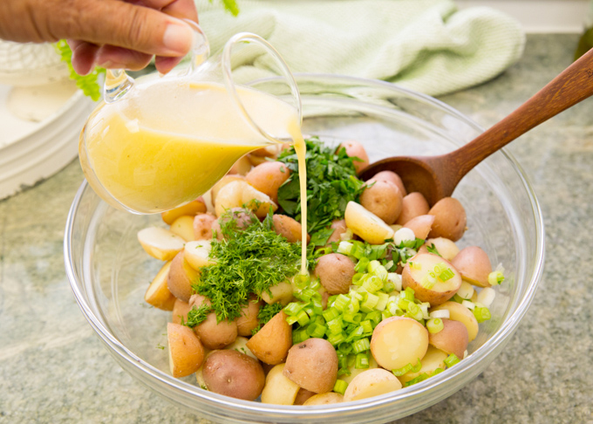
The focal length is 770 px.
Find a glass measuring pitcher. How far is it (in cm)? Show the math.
Position in the image: (183, 126)
Edges: (85, 175), (289, 72)
Size in pixels = √((289 - 85)² + (175 - 72)²) = 229 px
Physical size ≈ 13.7 cm
Depth = focal length × physical size / size in pixels = 770 × 13.7 / 229 = 46.1 cm
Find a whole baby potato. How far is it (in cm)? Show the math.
Position in the image: (234, 374)
Edges: (204, 364), (262, 386)
Size in pixels = √((262 - 204)² + (386 - 364)²) = 62 px
Physical size ≈ 4.0 cm
Depth = focal length × physical size / size in pixels = 770 × 4.0 / 62 = 49.7 cm
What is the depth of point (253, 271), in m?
0.512
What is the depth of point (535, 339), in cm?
56.0
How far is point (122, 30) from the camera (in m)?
0.421
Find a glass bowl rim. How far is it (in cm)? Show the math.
Position in the image: (357, 404)
Edges: (105, 341), (541, 250)
Size in pixels = √((541 - 105)² + (341 - 250)²) = 445 px
Physical size ≈ 26.7 cm
Depth = focal length × physical size / size in pixels = 770 × 26.7 / 445 = 46.2 cm
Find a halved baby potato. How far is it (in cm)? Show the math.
Position in the image: (425, 277)
Edges: (405, 264), (455, 292)
Size in pixels = √((455 - 405)² + (292 - 264)²) = 57 px
Physical size ≈ 3.9 cm
Depth = focal length × physical size / size in pixels = 770 × 3.9 / 57 = 52.7 cm
